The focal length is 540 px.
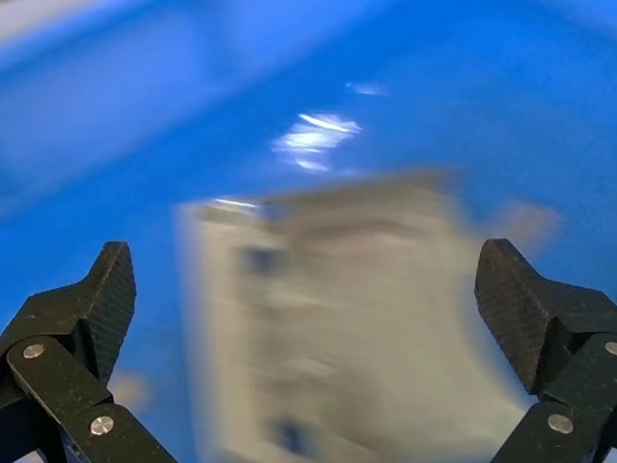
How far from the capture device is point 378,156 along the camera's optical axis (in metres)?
0.296

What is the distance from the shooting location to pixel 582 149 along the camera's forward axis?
0.290m

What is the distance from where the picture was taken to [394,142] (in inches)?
11.84

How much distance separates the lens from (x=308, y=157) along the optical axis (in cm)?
29.8

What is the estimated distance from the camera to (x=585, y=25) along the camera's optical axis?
0.335 m

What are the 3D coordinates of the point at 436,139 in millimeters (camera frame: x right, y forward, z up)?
(69, 300, 50)

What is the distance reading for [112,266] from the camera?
13.7cm

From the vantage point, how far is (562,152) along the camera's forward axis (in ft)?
0.950

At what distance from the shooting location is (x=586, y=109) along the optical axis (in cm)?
30.4

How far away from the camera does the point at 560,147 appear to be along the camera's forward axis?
29.1cm
